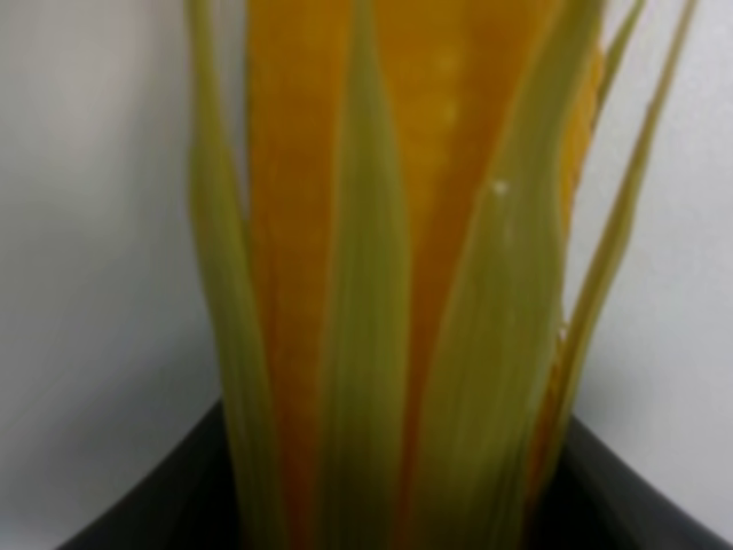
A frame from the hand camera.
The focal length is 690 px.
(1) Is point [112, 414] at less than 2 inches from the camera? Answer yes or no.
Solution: No
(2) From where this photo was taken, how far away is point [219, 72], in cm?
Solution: 10.4 centimeters
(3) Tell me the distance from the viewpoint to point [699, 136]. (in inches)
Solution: 4.2 inches
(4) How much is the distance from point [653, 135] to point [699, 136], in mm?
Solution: 7 millimeters
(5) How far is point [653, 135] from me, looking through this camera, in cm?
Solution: 10.8 centimeters
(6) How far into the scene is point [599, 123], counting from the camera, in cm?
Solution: 10.8 centimeters
